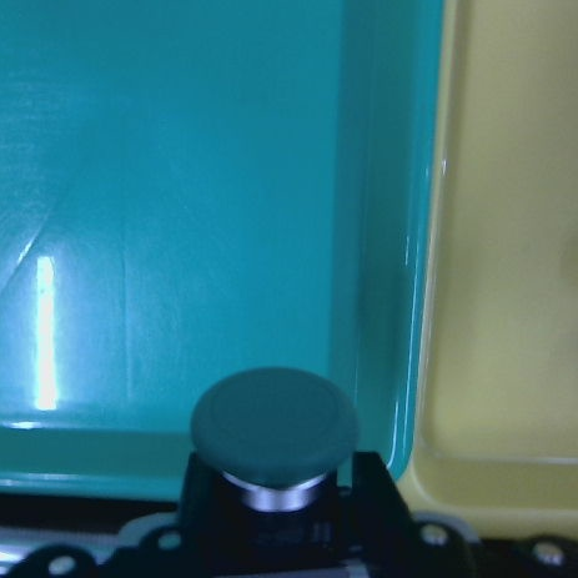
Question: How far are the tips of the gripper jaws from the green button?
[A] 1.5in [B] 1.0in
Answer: A

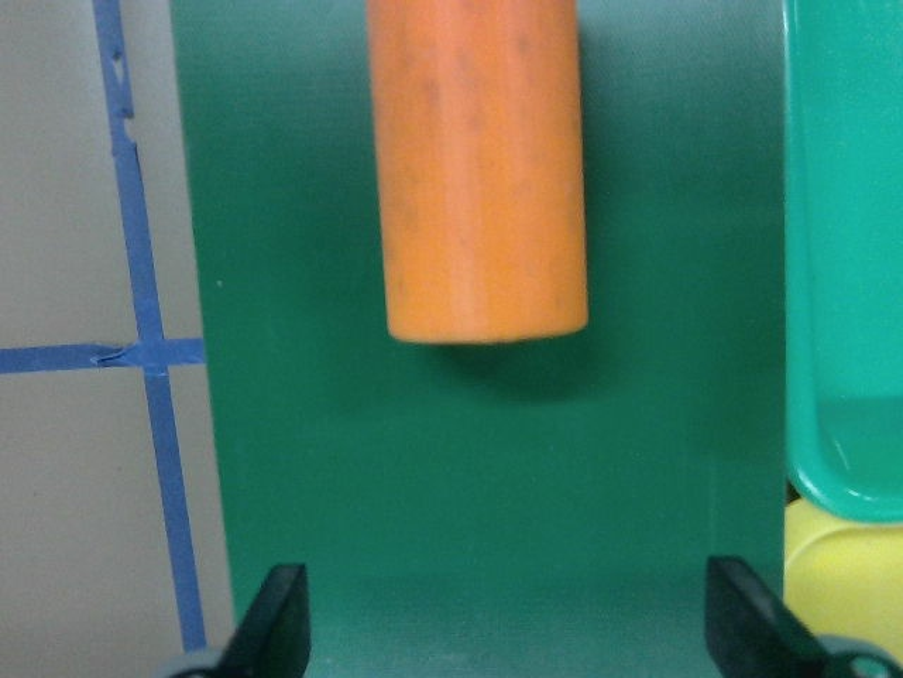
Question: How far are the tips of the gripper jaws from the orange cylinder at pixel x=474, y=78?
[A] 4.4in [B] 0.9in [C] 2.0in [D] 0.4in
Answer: A

